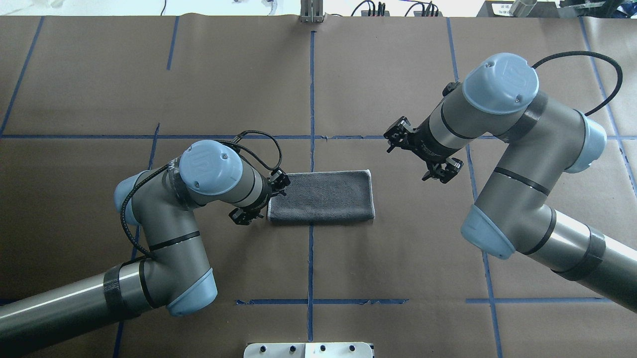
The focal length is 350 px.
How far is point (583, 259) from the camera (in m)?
0.446
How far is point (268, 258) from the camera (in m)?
0.788
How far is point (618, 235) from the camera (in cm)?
81.8
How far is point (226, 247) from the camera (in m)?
0.795
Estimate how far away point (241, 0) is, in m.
1.198
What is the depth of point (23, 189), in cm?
83.7
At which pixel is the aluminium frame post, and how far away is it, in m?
(311, 11), 0.992 m
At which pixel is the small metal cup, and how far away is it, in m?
(520, 8), 1.077 m
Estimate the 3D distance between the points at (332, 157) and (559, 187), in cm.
55.9
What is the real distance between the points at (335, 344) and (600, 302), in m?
0.590
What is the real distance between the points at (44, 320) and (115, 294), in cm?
9.0
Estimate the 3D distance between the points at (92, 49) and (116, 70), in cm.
10.3
